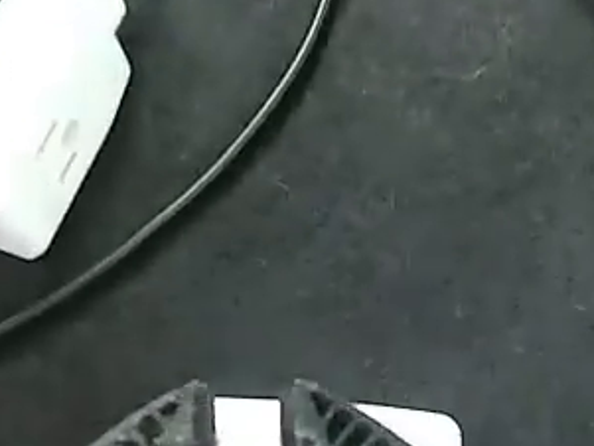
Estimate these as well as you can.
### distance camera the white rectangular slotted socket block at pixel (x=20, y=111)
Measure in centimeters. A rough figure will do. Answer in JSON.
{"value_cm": 17}

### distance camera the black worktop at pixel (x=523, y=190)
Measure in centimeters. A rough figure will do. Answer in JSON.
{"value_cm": 18}

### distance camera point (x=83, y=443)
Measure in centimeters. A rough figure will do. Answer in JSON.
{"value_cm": 17}

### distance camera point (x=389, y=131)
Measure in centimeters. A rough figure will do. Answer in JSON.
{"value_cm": 19}

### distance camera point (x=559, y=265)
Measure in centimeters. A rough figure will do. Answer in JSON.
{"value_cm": 18}

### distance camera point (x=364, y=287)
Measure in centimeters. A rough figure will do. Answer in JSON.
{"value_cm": 18}

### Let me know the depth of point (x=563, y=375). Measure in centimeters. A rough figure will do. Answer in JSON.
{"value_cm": 17}

